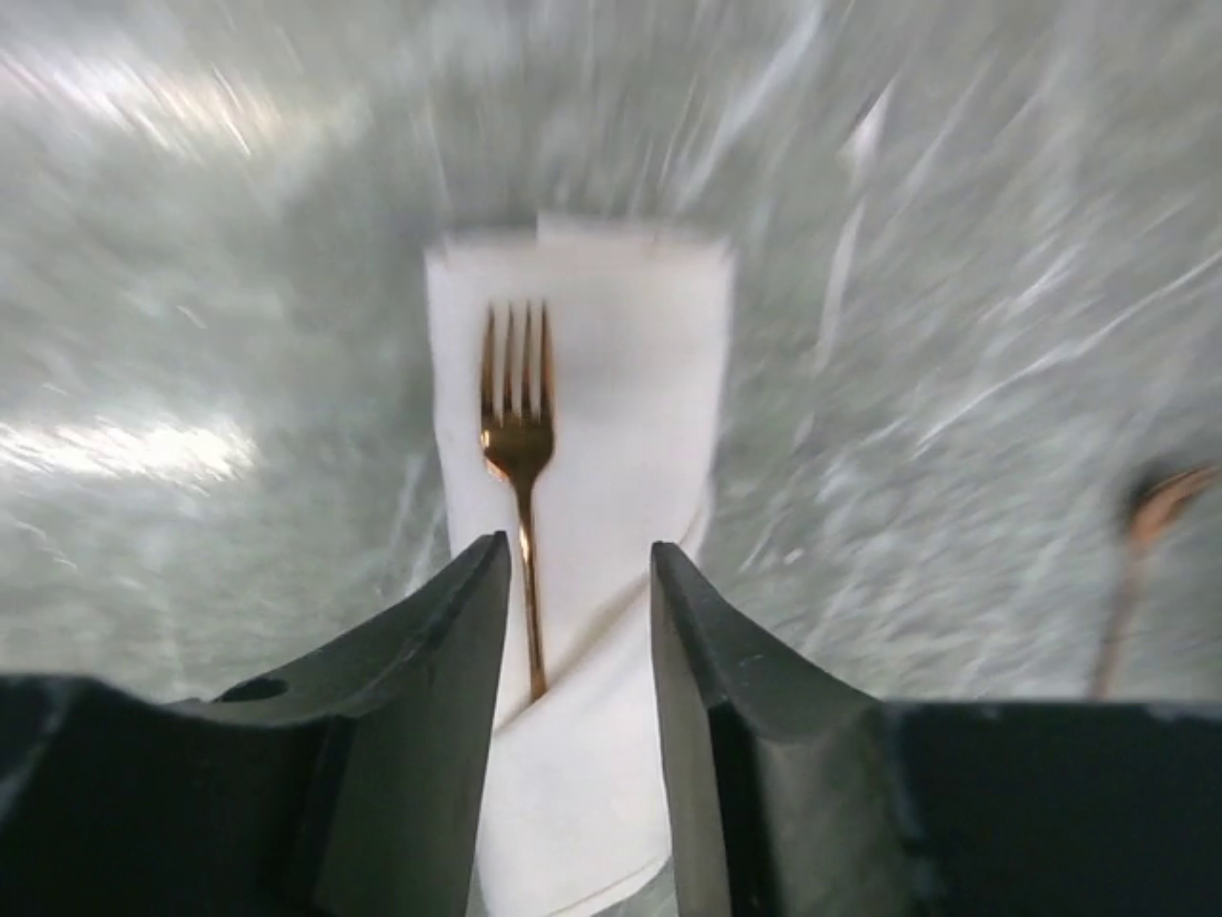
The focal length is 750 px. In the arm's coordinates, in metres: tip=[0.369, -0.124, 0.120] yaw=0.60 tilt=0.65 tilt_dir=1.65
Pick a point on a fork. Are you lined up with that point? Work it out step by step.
Fork: at (520, 430)
Spot straight below the gripper: (484, 426)
Error right in the image ≈ 0.011 m
Error up in the image ≈ -0.002 m
Image right, in the arm's axes = (cos(yaw), sin(yaw)) = (cos(0.60), sin(0.60)) = (0.825, 0.565)
Image up, in the arm's axes = (-sin(yaw), cos(yaw)) = (-0.565, 0.825)
Move = error right * image right + error up * image up = 0.011 * (0.825, 0.565) + (-0.002) * (-0.565, 0.825) = (0.010, 0.005) m
Target = tip + move = (0.369, -0.124) + (0.010, 0.005) = (0.379, -0.119) m
Distance to move = sqrt(0.010^2 + 0.005^2) = 0.011 m
Lined up (within 0.02 m)? 0.011 < 0.02, so yes
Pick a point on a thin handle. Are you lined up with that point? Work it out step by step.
Thin handle: at (524, 491)
Spot straight below the gripper: (484, 426)
Error right in the image ≈ 0.011 m
Error up in the image ≈ -0.022 m
Image right, in the arm's axes = (cos(yaw), sin(yaw)) = (cos(0.60), sin(0.60)) = (0.825, 0.565)
Image up, in the arm's axes = (-sin(yaw), cos(yaw)) = (-0.565, 0.825)
Move = error right * image right + error up * image up = 0.011 * (0.825, 0.565) + (-0.022) * (-0.565, 0.825) = (0.022, -0.012) m
Target = tip + move = (0.369, -0.124) + (0.022, -0.012) = (0.391, -0.136) m
Distance to move = sqrt(0.022^2 + (-0.012)^2) = 0.025 m
Lined up (within 0.02 m)? 0.025 >= 0.02, so no
